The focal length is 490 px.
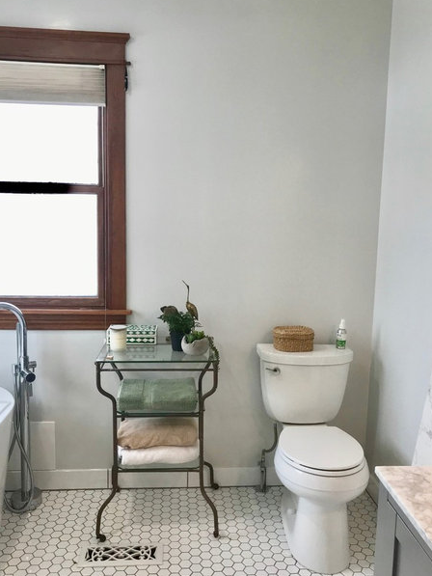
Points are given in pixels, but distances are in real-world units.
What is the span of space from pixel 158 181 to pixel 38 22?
0.91 meters

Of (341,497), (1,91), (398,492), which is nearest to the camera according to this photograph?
(398,492)

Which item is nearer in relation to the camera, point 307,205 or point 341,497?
point 341,497

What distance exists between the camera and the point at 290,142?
2.42 m

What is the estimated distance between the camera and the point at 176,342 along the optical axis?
2297 mm

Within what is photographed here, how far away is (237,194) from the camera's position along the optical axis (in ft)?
7.98

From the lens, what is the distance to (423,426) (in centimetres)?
199

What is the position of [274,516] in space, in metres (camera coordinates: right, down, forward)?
(0.28, 1.11, 2.39)

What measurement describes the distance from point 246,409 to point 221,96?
1.60 meters

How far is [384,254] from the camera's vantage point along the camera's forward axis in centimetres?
245

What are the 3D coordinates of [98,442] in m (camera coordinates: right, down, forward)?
(-0.61, 0.81, 2.57)

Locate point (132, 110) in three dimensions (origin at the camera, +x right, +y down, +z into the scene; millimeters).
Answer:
(-404, -860, 2356)

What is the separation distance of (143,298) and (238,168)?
0.81m

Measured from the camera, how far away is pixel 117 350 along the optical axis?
2.25 m

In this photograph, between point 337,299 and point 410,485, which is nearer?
point 410,485

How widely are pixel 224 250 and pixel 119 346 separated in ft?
2.31

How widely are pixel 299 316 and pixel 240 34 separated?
1.42 meters

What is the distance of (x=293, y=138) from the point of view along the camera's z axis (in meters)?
2.42

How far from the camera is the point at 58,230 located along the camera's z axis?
98.0 inches

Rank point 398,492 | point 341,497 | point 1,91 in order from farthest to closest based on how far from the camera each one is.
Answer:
point 1,91 → point 341,497 → point 398,492

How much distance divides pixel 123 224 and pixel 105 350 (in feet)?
2.07

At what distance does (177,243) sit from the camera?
8.03 feet

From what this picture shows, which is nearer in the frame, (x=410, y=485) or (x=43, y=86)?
(x=410, y=485)
